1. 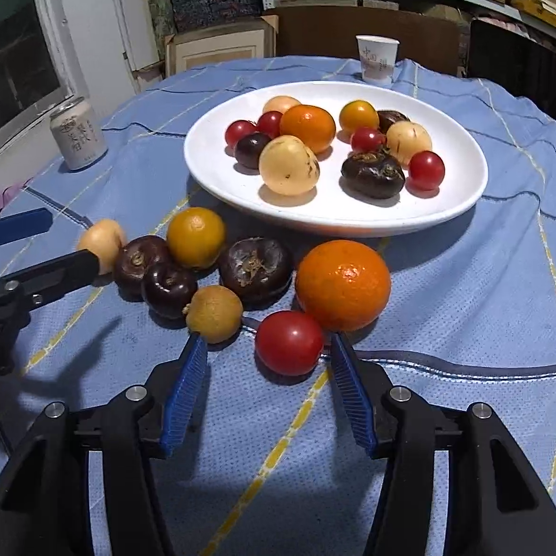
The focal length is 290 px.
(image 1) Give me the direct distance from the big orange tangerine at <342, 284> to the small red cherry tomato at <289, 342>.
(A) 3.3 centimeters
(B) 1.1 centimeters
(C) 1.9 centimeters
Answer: A
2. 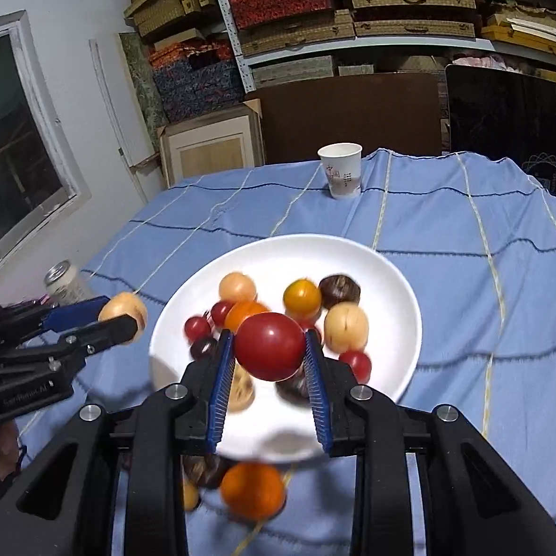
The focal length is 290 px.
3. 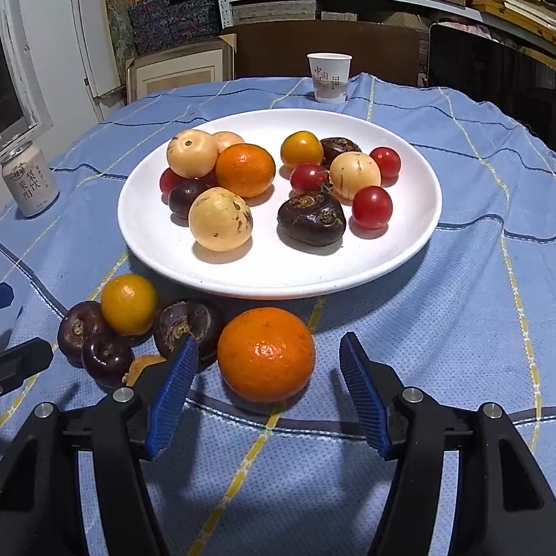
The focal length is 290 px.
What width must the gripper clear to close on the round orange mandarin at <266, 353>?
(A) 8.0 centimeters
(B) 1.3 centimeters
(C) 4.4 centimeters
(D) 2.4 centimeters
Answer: C
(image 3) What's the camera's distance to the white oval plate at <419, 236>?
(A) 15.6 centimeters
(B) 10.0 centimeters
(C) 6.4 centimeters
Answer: A
